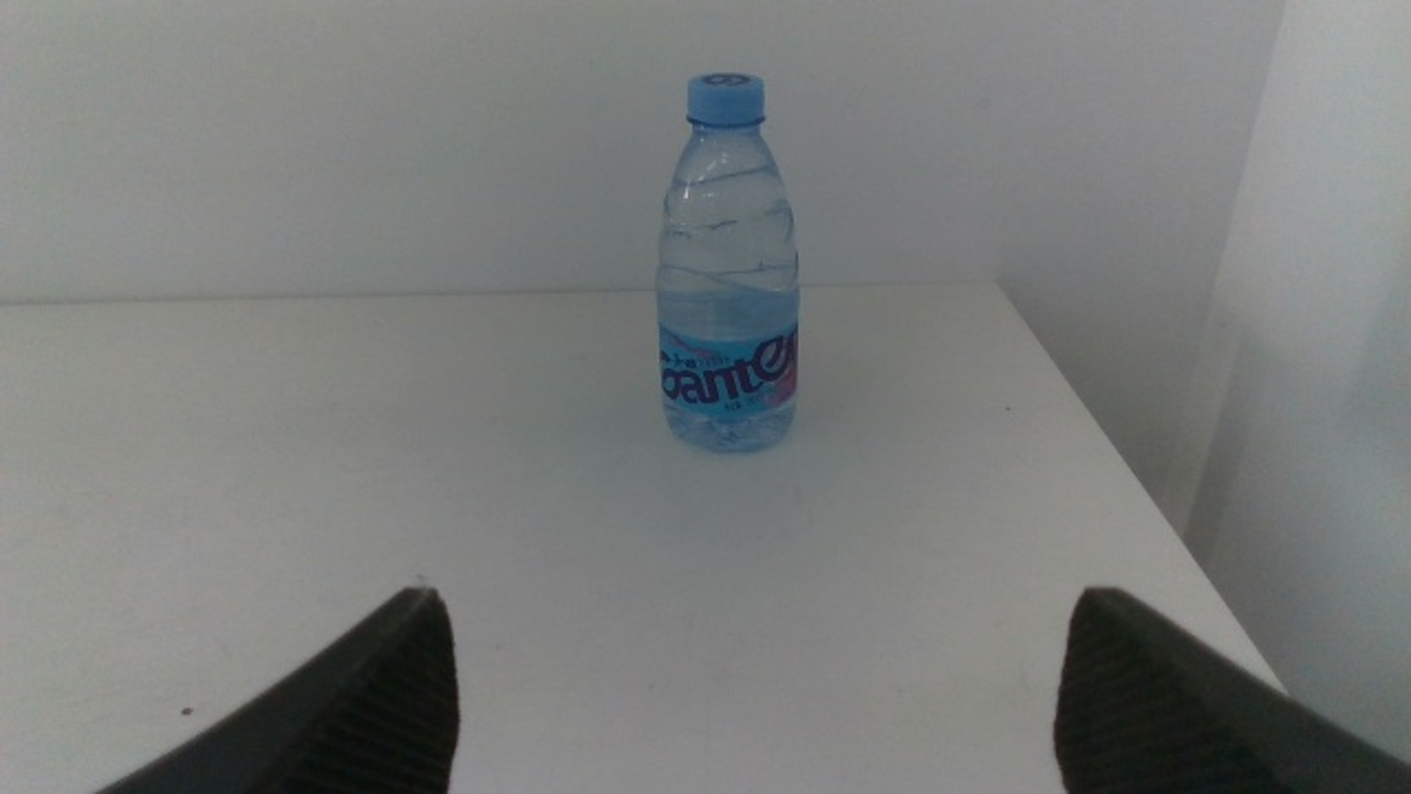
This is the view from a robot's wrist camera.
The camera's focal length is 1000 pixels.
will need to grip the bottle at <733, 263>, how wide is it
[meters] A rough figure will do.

Approximately 0.06 meters

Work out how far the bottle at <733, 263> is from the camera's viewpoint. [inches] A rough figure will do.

Approximately 16 inches

